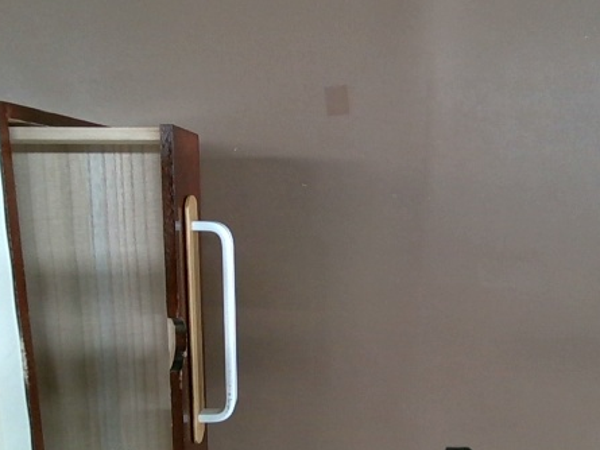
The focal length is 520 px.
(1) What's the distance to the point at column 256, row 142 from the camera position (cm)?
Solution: 57 cm
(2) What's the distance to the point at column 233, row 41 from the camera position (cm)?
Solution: 56 cm
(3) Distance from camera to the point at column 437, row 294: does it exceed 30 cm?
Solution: Yes
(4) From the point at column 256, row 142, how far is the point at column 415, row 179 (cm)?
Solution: 17 cm
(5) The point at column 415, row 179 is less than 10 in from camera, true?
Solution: No
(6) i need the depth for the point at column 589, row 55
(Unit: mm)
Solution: 535 mm
